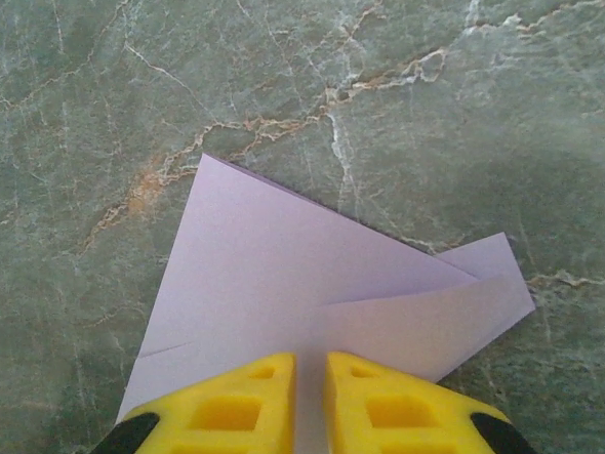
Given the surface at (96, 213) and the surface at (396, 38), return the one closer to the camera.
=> the surface at (396, 38)
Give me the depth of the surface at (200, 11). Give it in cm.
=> 10.8 cm
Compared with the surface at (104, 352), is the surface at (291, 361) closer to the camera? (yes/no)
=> yes
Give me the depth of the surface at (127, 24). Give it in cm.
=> 12.0 cm
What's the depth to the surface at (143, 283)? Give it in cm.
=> 12.0 cm
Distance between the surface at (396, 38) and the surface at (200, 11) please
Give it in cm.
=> 5.6 cm
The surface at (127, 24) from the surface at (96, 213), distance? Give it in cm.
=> 5.9 cm
